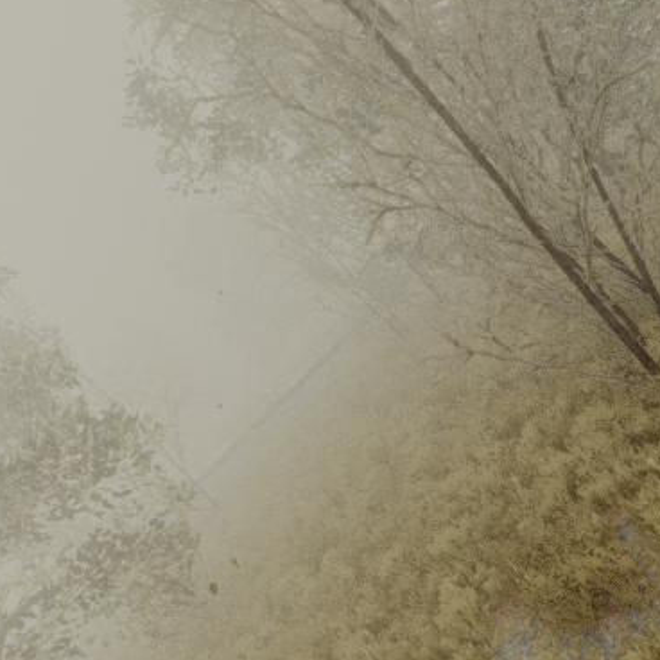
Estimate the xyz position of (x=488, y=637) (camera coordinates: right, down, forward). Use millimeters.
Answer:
(1693, 3331, 6130)

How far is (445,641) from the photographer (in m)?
6.22

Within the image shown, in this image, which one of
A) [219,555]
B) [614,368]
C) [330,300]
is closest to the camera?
[614,368]

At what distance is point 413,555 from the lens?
8175 millimetres

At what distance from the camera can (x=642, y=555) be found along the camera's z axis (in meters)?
5.58

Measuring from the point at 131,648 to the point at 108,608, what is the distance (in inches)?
260

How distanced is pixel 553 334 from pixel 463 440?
2772 millimetres

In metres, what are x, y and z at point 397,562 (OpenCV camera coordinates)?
(0.99, 3.51, 8.52)

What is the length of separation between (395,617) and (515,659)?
2.81 metres

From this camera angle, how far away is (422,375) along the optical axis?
15.7 m

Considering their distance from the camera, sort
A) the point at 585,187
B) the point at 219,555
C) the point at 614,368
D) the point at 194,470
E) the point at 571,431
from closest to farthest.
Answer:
the point at 585,187
the point at 571,431
the point at 614,368
the point at 219,555
the point at 194,470

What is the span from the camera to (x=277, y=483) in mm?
19109

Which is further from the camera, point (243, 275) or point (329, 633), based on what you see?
point (243, 275)

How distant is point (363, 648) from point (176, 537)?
250 inches

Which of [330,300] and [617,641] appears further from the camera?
[330,300]

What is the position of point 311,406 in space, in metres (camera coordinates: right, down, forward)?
(-0.91, 3.45, 25.25)

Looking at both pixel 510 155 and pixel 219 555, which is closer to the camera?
pixel 510 155

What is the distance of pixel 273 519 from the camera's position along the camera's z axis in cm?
1617

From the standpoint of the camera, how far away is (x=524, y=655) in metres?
5.63

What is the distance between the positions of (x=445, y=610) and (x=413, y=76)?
19.0ft
